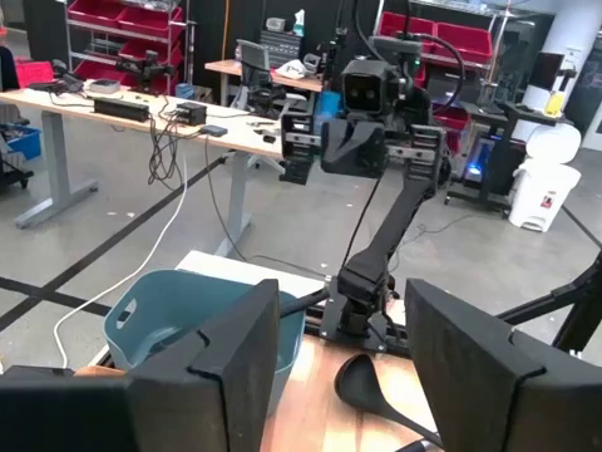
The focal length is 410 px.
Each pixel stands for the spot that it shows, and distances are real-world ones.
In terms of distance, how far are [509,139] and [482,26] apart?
1.354 metres

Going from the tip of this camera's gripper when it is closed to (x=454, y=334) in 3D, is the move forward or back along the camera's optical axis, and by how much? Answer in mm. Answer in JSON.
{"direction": "back", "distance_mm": 34}

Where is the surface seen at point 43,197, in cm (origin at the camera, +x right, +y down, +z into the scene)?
(-182.5, -19.9, 288.3)

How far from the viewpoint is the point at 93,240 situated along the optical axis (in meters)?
2.517

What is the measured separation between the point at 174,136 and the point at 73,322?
1012mm

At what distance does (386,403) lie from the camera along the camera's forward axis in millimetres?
633

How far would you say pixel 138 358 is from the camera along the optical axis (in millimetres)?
652

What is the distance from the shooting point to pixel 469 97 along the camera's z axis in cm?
389.3

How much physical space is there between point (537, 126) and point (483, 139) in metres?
0.489

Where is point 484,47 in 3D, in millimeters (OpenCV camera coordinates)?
(1817, -1766, 3974)

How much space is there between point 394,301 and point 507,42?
4117 mm

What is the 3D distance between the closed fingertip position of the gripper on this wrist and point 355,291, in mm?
614

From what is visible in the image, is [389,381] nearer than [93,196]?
Yes

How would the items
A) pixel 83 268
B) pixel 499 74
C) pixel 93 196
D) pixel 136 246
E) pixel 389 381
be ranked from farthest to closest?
1. pixel 499 74
2. pixel 93 196
3. pixel 136 246
4. pixel 83 268
5. pixel 389 381

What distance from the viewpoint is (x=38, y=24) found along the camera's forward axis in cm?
487.7

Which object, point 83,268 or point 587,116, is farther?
point 587,116

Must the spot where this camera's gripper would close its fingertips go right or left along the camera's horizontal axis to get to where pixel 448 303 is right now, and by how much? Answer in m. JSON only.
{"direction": "right", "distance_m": 0.020}

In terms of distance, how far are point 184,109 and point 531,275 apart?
2.628 m

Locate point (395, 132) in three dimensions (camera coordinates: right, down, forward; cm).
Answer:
(10.6, -10.5, 45.5)

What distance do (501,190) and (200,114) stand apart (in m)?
2.995

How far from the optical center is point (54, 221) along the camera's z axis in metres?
2.632

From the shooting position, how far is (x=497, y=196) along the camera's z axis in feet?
12.812

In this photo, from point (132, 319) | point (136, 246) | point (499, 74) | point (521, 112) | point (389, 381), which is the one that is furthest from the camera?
point (499, 74)

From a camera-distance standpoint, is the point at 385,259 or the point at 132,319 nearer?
the point at 132,319

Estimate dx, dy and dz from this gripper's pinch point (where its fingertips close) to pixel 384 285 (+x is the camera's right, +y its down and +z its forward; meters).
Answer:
(0.136, 0.085, 0.606)

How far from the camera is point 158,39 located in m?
4.593

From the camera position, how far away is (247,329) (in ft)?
0.245
